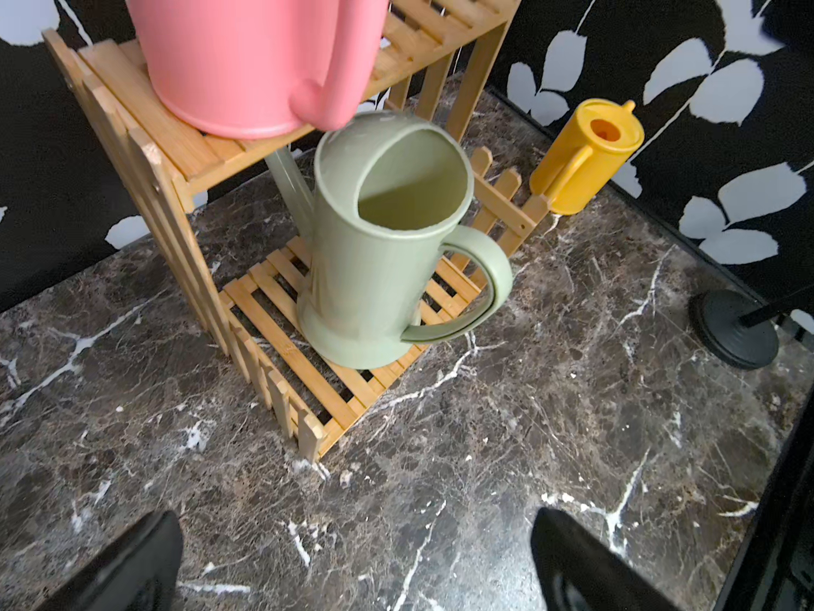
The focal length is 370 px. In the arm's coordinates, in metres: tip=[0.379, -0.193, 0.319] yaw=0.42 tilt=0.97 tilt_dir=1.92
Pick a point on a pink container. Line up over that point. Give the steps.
Pink container: at (256, 66)
Going straight down, the gripper lands at: (323, 529)
Gap right in the picture ≈ -0.042 m
Gap up in the picture ≈ 0.156 m
Picture right, in the arm's axes = (cos(yaw), sin(yaw)) = (cos(0.42), sin(0.42)) = (0.913, 0.408)
Picture up, in the arm's axes = (-sin(yaw), cos(yaw)) = (-0.408, 0.913)
Move = gap right * picture right + gap up * picture up = -0.042 * (0.913, 0.408) + 0.156 * (-0.408, 0.913) = (-0.102, 0.125) m
Target = tip + move = (0.379, -0.193) + (-0.102, 0.125) = (0.277, -0.068) m
Length of the move = sqrt((-0.102)^2 + 0.125^2) = 0.161 m
Lined up to begin with (within 0.02 m)? 0.161 >= 0.02, so no
